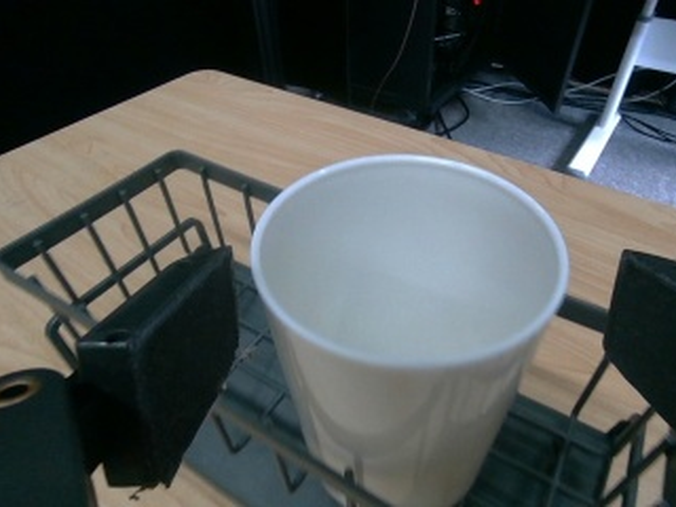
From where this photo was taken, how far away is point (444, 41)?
1.55 m.

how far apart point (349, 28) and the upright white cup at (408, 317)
1.49 m.

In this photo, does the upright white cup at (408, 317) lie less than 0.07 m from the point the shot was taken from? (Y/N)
N.

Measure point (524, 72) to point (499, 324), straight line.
1.78 m.

